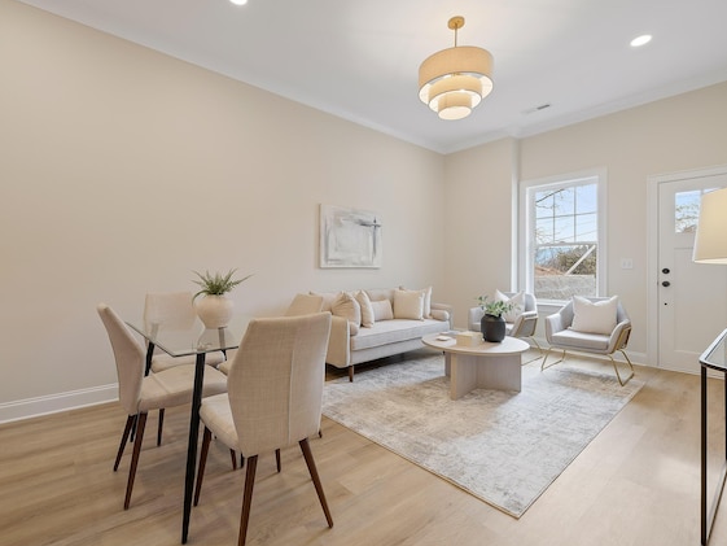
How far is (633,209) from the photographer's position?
434 centimetres

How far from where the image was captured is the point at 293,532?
4.96 feet

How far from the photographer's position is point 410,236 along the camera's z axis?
5526mm

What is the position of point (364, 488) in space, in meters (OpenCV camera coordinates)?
(0.00, 1.13, 1.83)

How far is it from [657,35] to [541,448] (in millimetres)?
3621

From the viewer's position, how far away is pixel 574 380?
11.9ft

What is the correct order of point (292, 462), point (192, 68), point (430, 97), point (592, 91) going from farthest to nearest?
point (592, 91)
point (192, 68)
point (430, 97)
point (292, 462)

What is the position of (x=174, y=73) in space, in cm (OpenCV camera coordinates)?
(-177, -186, 321)

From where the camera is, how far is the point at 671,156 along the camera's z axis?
408 cm

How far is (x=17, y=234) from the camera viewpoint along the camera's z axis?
8.21 feet

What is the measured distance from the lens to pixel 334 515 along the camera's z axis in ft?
5.31

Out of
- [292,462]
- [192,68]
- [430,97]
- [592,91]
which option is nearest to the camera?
[292,462]

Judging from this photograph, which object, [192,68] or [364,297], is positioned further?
[364,297]

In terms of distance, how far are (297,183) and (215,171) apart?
954 millimetres

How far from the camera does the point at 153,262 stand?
3076 millimetres

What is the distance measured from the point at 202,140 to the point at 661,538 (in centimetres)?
416

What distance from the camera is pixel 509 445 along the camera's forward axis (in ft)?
7.49

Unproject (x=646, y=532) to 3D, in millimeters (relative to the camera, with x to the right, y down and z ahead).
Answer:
(1231, 1133, 1565)

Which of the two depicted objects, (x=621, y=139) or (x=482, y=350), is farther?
(x=621, y=139)

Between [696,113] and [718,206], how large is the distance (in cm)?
364

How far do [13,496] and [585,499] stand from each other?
2.86 metres

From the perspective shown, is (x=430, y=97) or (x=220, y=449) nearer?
(x=220, y=449)

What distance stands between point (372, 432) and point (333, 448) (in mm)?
327
